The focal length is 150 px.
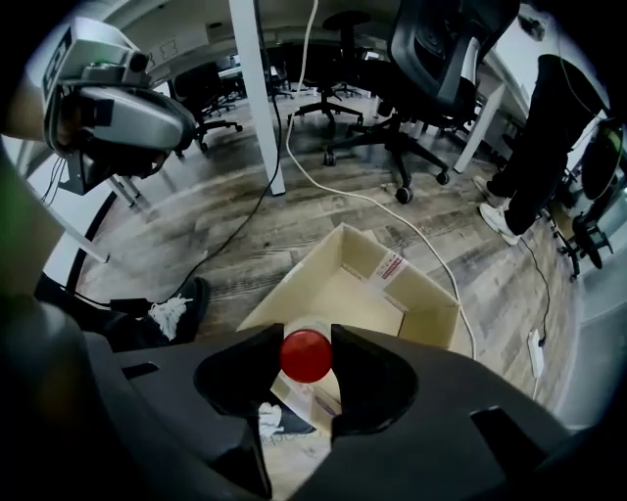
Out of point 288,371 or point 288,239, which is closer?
point 288,371

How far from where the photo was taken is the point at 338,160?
0.688 m

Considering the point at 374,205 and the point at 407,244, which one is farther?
the point at 374,205

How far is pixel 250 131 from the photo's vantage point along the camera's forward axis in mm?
1010

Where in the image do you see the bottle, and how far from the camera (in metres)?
(306, 355), 0.084 metres

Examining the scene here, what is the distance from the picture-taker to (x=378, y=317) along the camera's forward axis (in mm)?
341

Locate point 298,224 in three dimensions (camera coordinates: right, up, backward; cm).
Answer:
(-4.7, 9.2, -49.2)

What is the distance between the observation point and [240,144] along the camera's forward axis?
0.873 metres

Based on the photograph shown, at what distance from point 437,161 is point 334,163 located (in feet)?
1.789

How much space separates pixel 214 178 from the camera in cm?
67.0

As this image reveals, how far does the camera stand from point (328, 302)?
14.42 inches

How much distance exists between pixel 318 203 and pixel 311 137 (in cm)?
68.7

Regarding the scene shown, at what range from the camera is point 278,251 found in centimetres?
44.4

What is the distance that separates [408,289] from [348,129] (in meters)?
1.008

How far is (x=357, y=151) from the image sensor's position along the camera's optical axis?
2.444 ft

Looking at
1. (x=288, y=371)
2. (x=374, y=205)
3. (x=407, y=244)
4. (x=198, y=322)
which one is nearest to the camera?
(x=288, y=371)

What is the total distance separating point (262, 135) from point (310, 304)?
0.492 m

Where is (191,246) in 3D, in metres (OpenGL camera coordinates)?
(-0.453, 0.022, -0.468)
